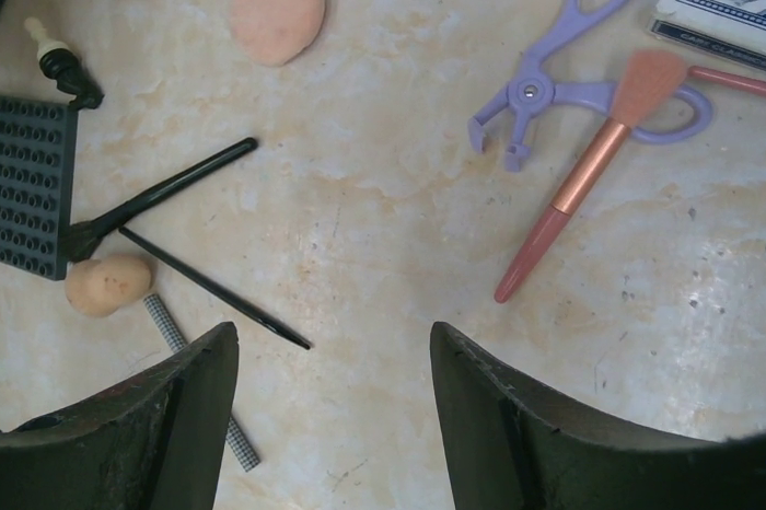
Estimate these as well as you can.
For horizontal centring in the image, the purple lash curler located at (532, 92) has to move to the left.
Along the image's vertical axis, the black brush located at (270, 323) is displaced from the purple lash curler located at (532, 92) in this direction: down.
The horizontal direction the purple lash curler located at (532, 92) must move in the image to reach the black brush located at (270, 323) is left.
